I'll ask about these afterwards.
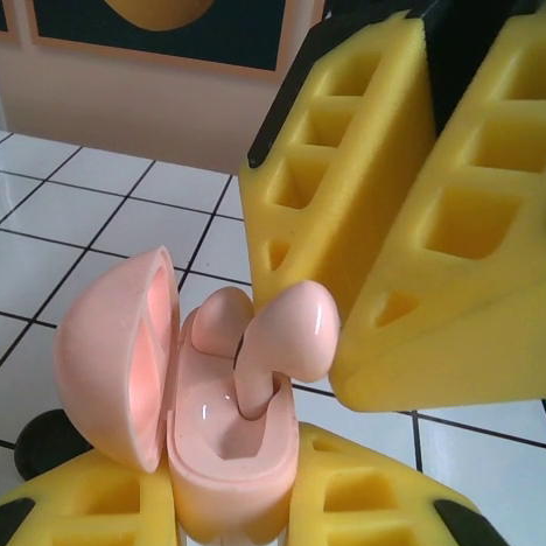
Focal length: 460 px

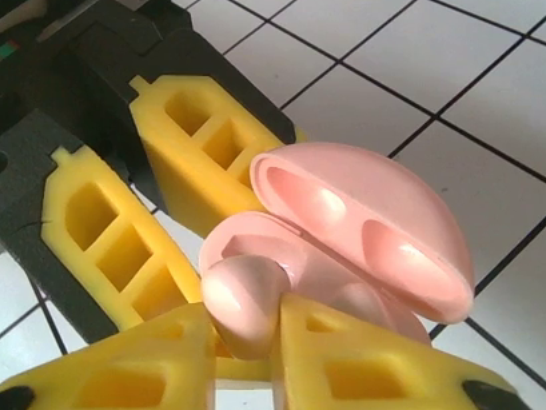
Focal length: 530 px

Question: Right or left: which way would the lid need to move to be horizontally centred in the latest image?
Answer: Left.

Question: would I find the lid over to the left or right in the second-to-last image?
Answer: Left.

